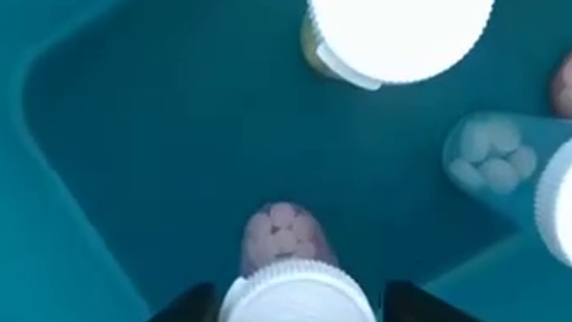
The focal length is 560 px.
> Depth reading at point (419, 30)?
0.081m
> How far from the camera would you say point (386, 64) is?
0.081m
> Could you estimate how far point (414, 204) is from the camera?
0.149m
